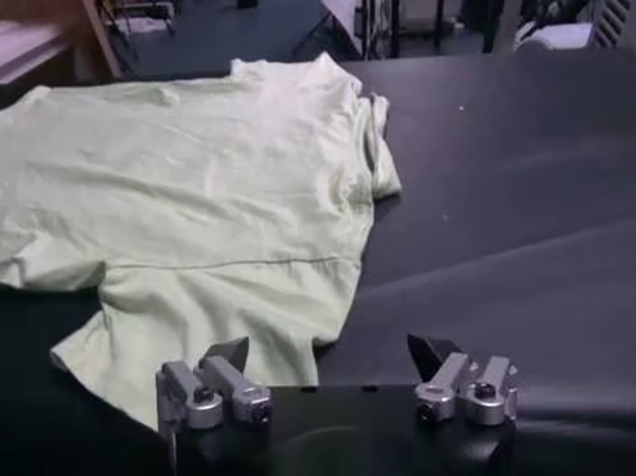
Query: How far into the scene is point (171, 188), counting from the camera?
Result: Roughly 40.5 cm.
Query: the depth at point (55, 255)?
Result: Roughly 33.7 cm.
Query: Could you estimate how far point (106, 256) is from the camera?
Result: Roughly 33.6 cm.
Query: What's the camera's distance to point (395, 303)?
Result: Roughly 29.5 cm.
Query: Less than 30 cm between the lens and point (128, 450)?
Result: Yes.
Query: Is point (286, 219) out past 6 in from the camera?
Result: Yes.
